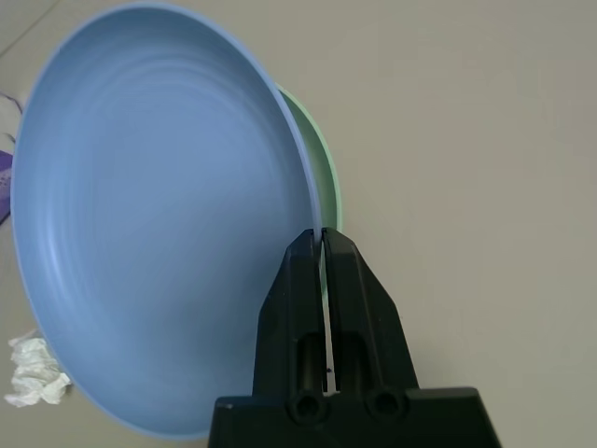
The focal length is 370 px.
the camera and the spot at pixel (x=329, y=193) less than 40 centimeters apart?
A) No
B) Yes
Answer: B
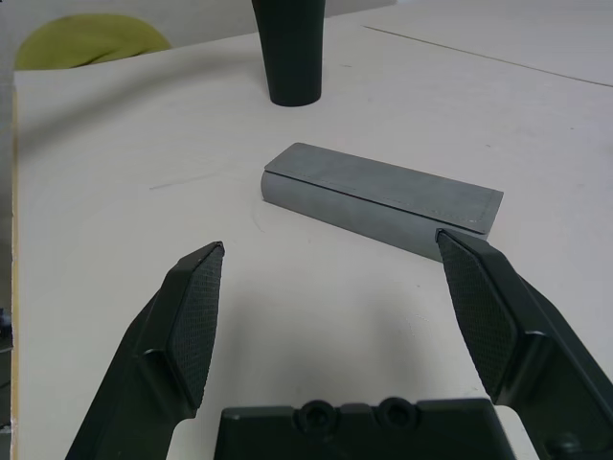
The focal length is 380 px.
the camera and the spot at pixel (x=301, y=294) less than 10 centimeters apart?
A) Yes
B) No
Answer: B
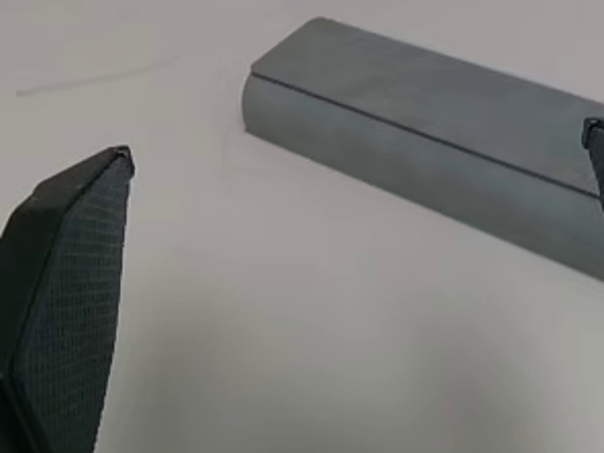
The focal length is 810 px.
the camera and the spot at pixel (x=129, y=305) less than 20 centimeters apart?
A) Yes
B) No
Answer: B
